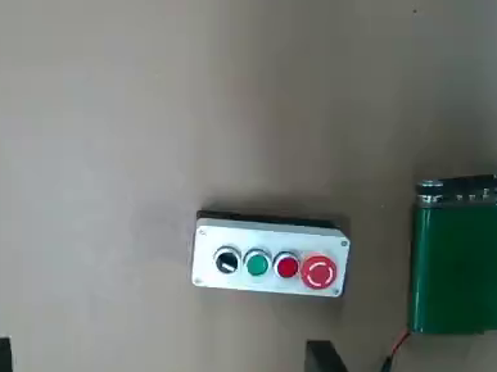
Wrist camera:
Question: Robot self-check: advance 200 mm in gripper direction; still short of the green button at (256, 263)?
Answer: Yes.

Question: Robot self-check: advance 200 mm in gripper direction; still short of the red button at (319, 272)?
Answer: Yes.

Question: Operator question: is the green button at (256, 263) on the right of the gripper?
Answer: Yes.

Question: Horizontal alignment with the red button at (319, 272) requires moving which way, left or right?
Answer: right

